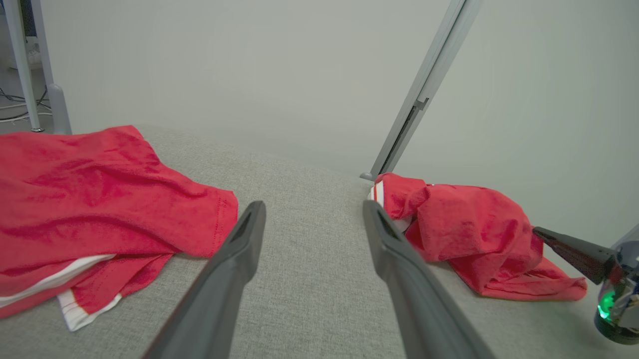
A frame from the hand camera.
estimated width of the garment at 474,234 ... 10.4 centimeters
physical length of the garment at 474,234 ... 29.5 centimeters
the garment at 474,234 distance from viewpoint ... 24.7 centimeters
